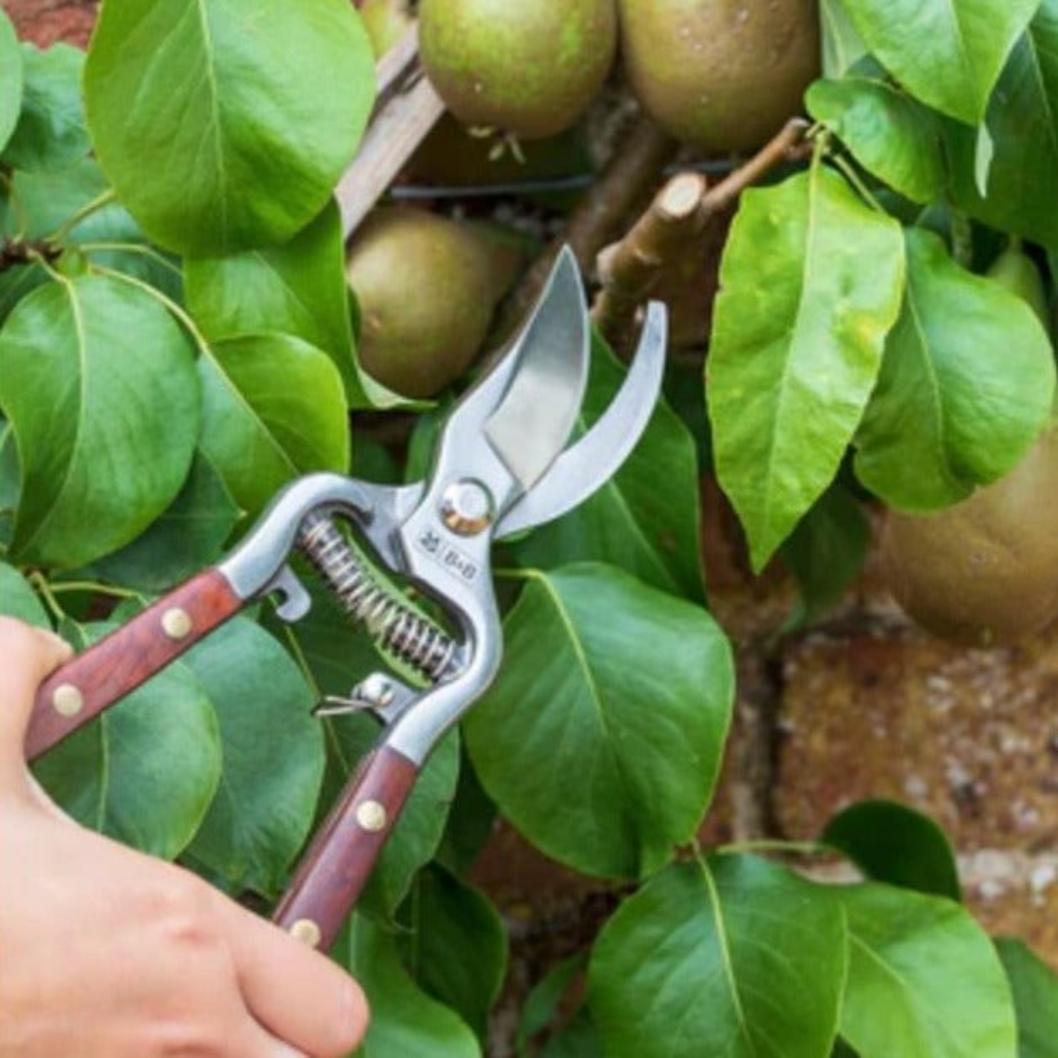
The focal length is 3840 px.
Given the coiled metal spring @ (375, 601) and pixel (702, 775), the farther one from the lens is pixel (702, 775).
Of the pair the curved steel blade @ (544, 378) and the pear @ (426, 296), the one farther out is the pear.
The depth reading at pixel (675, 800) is 1064 mm.
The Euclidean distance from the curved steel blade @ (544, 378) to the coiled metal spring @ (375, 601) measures 103 mm.
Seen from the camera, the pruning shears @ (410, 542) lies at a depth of 917 mm.
